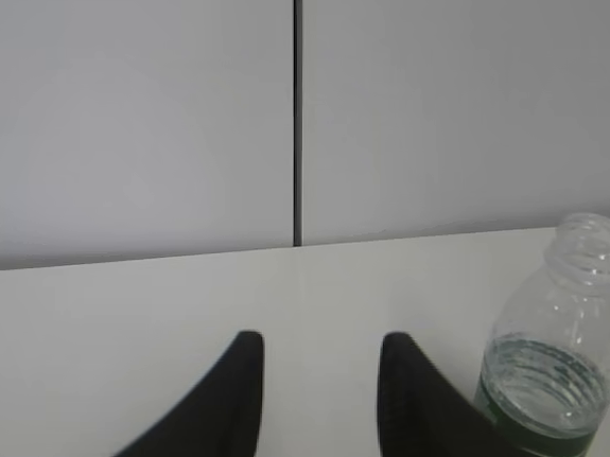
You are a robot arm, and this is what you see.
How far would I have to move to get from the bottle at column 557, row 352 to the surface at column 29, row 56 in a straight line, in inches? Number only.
16.0
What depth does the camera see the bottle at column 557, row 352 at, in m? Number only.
0.237
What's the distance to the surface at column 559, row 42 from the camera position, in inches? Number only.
18.3
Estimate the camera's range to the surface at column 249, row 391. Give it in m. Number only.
0.095
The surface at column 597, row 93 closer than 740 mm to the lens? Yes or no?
yes
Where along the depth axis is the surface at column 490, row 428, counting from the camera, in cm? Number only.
8.1
